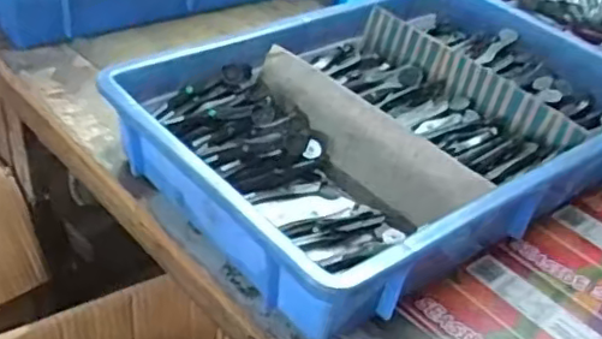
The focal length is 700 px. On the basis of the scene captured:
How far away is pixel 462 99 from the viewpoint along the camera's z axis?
656 millimetres

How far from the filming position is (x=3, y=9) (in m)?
0.706

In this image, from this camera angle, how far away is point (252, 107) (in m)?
0.591

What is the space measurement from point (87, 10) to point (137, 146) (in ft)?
0.839

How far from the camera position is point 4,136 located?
785mm

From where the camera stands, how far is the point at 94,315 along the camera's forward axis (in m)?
0.652

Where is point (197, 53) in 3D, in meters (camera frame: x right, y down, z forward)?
(-0.090, -0.099, 0.610)

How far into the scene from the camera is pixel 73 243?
1.334 meters

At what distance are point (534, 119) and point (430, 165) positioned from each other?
4.88 inches

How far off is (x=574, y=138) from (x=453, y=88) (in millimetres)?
127

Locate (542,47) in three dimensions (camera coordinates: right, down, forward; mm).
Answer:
(246, -123, 755)

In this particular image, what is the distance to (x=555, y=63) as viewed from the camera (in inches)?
29.23

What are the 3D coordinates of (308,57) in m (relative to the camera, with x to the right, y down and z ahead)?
(0.006, -0.109, 0.704)

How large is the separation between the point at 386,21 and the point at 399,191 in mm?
242

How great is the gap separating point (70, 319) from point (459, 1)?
535 mm

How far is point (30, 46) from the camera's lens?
2.437ft

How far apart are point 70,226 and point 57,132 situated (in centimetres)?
76.1

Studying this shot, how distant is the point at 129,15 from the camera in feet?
2.579
